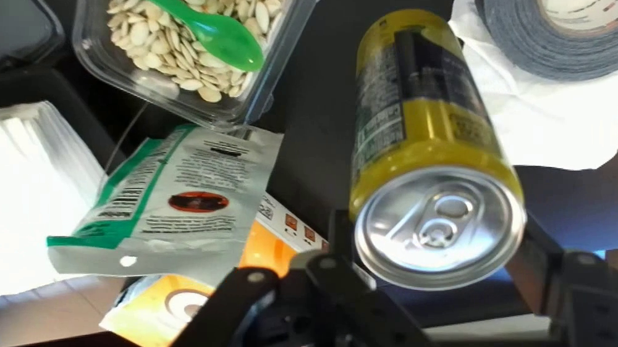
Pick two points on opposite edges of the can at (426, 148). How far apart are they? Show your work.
True size ≈ 4.6 cm
Edges: (352, 164), (495, 135)
Apparent size = √((495 − 352)² + (164 − 135)²) = 146 px
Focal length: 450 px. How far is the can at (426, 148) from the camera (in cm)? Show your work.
Distance = focal length × true size / apparent size = 450 × 4.6 / 146 = 14.2 cm
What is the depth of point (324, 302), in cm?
11.0
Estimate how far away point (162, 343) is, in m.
0.583
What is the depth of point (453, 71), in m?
0.170
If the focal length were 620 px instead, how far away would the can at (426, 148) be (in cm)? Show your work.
Distance = focal length × true size / apparent size = 620 × 4.6 / 146 = 19.5 cm
